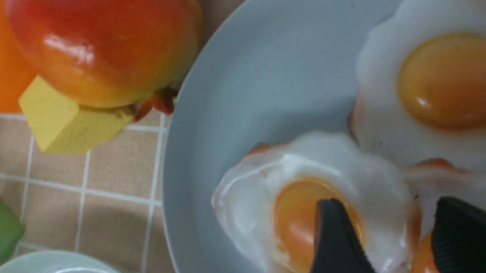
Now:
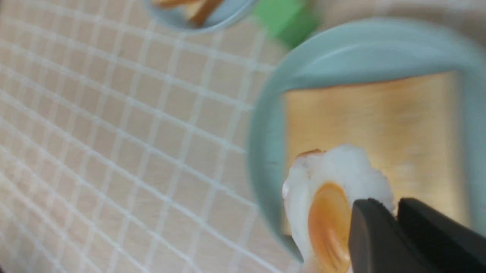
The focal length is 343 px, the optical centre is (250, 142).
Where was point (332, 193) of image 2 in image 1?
moved
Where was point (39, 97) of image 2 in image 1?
out of view
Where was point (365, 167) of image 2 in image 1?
moved
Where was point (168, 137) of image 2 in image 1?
out of view
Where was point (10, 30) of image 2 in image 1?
out of view
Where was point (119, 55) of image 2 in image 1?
out of view
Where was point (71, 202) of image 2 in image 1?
out of view
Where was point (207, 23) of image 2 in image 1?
out of view
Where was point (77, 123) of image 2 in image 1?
out of view
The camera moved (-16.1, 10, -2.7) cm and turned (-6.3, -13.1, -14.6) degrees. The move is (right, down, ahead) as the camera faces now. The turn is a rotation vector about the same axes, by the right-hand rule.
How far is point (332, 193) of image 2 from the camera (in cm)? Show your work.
Same point in image 1: it moved, so can't triangulate
Depth by eye ≈ 14.7 cm
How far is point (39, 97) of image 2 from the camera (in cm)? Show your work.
Same point in image 1: out of view, so can't triangulate
Depth by eye ≈ 52.4 cm
